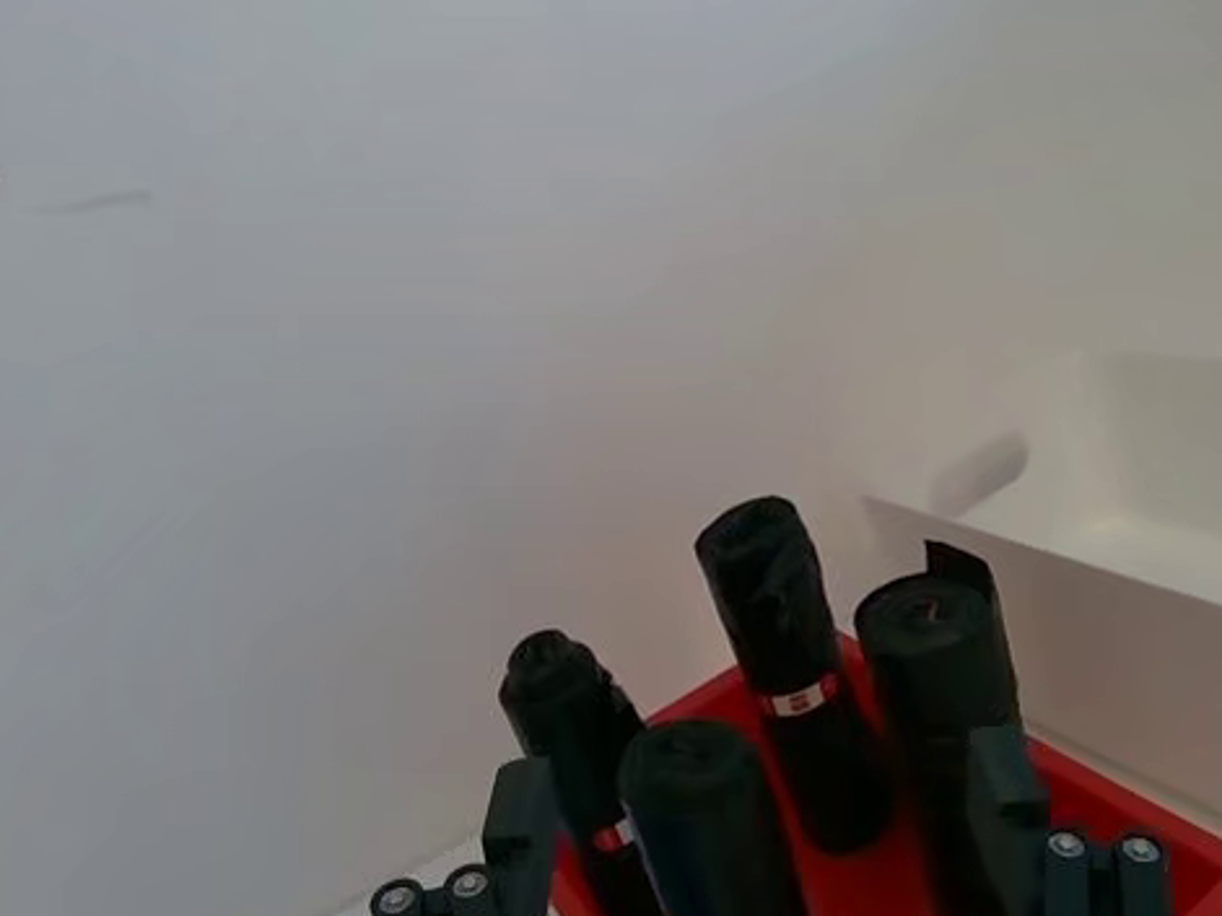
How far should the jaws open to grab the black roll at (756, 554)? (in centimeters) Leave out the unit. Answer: 3.6
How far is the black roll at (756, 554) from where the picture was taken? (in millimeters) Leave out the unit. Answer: 389
